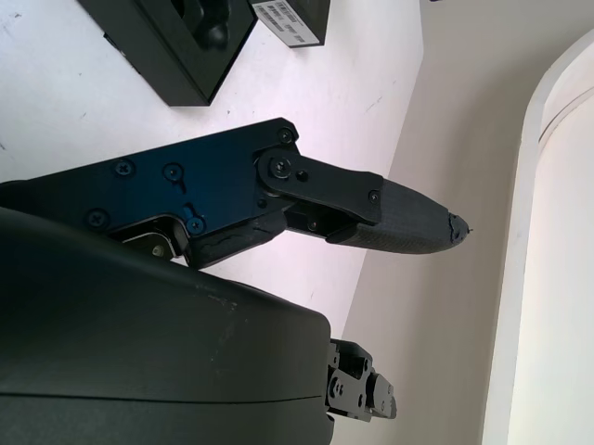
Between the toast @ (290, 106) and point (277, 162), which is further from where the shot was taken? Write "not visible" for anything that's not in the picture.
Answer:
not visible
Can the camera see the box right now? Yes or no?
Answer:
Yes
